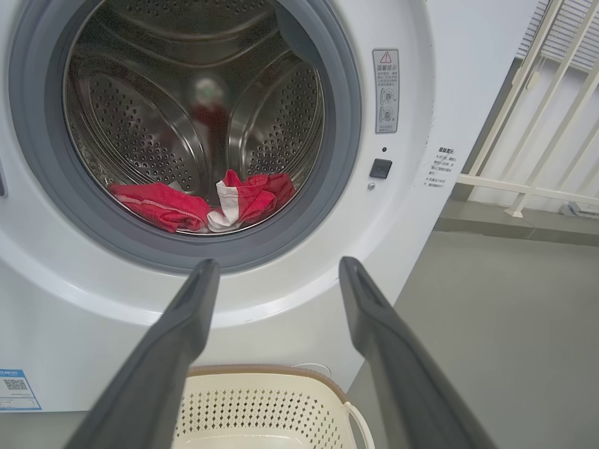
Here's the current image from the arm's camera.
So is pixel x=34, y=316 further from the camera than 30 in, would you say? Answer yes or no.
no

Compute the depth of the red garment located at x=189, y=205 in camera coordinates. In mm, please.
It's 402 mm away.

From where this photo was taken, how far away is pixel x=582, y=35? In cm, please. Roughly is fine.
Roughly 127 cm.

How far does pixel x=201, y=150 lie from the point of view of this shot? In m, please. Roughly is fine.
It's 0.63 m away.

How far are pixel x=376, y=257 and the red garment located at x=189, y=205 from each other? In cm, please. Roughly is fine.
They're about 26 cm apart.

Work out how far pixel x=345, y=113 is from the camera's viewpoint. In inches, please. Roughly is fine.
Depth: 12 in.

